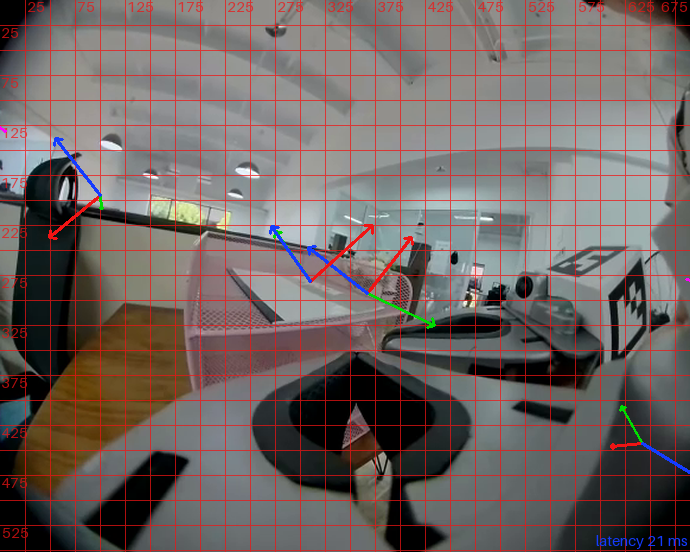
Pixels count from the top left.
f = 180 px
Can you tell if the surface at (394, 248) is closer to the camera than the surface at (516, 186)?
no
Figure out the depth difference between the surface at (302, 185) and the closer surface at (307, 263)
approximately 310 centimetres
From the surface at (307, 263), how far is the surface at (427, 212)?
approximately 368 centimetres
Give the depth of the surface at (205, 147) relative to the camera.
approximately 332 centimetres
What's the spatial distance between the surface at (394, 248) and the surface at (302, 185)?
approximately 248 centimetres
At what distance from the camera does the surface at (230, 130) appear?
approximately 295 centimetres
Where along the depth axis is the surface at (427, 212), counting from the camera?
approximately 338 centimetres
